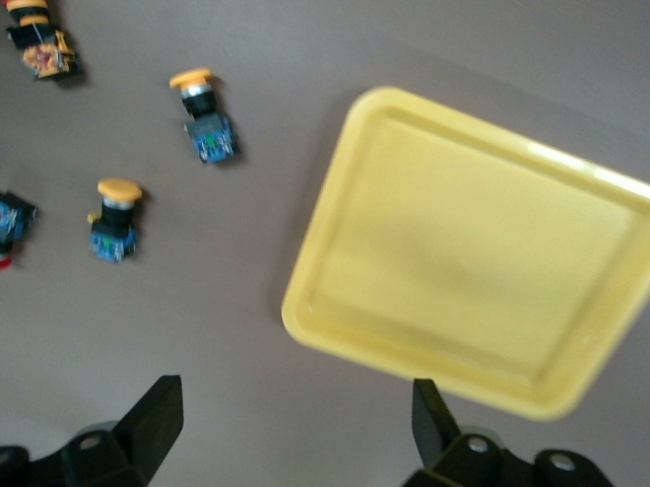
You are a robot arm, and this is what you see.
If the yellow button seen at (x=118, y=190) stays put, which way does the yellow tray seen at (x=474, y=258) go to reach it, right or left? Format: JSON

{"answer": "left"}

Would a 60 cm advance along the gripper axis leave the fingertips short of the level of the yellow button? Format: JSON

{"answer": false}

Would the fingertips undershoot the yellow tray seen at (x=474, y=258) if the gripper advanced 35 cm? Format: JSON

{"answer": false}

